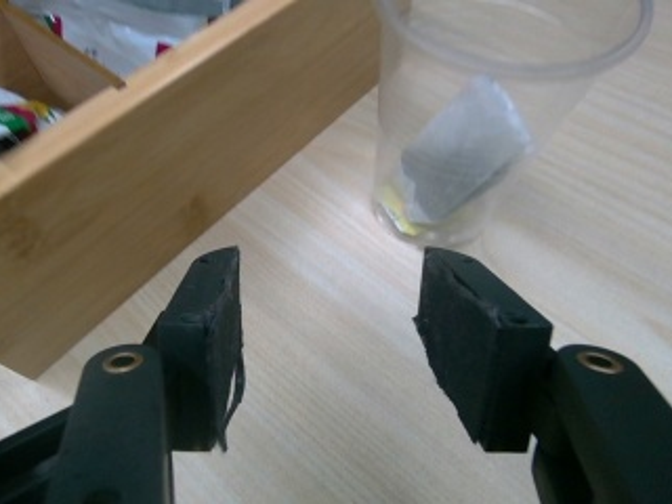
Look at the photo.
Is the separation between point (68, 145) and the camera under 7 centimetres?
No
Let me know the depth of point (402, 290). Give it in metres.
0.181 metres
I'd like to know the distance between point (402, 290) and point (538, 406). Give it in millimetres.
107 millimetres
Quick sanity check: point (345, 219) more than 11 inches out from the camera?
No
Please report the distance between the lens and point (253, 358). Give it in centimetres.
16.3 centimetres
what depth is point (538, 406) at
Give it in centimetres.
7.5 centimetres
